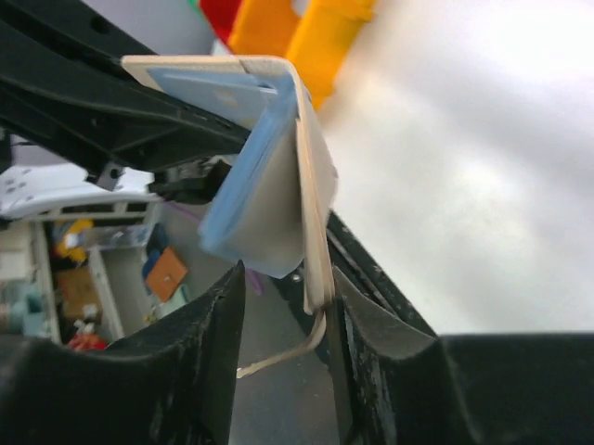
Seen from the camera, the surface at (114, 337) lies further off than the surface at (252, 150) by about 193 centimeters.
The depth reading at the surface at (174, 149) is 20 centimeters.
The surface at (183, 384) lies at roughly 7 centimeters from the camera.
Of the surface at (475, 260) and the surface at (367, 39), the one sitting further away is the surface at (367, 39).
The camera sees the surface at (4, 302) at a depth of 195 centimeters.
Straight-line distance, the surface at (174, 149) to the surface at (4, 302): 237 centimeters.
